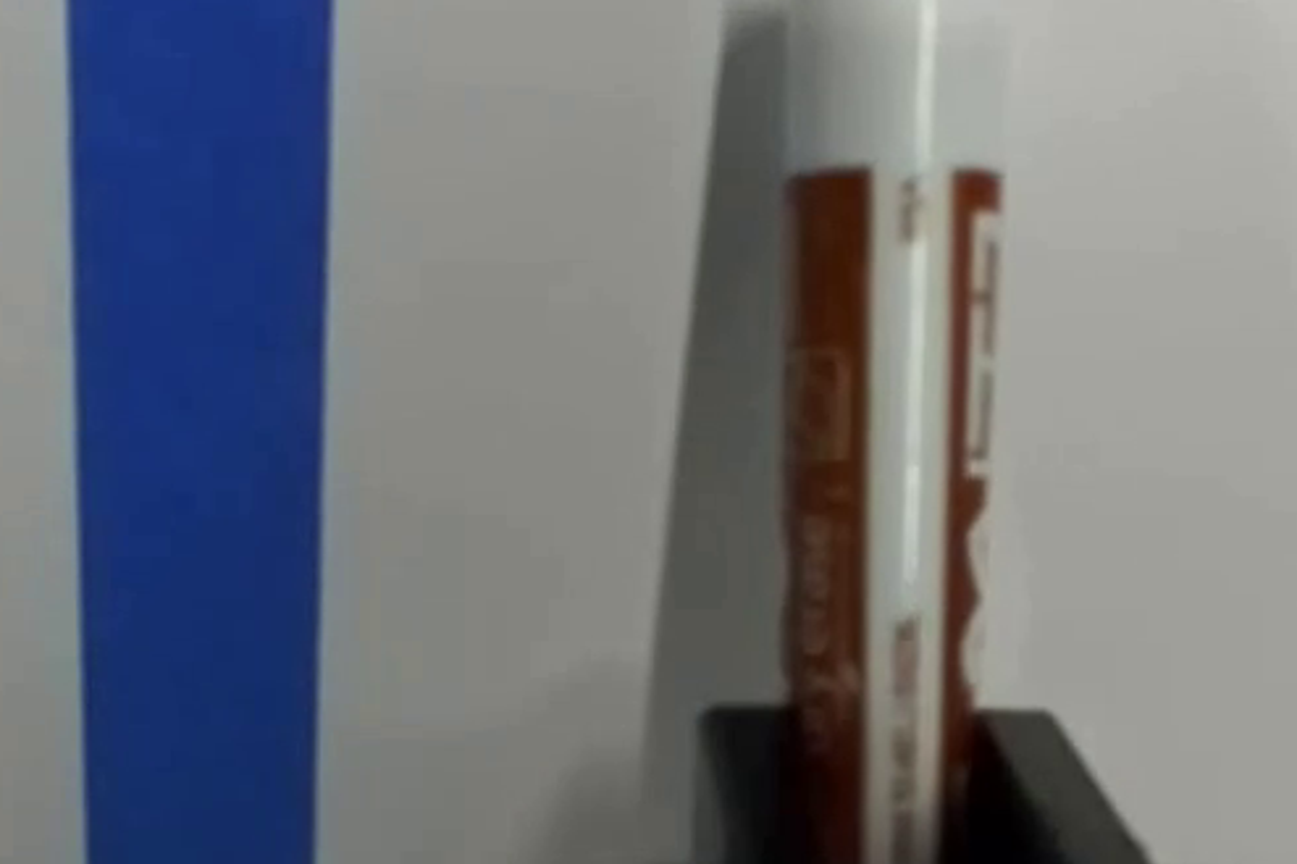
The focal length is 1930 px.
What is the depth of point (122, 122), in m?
0.173
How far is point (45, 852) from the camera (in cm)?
19.8
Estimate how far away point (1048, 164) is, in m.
0.173
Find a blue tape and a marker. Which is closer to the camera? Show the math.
Blue tape: at (221, 531), depth ~ 18.6 cm
Marker: at (896, 6), depth ~ 15.3 cm
Compare the depths: 15.3 < 18.6
Closer to the camera: marker
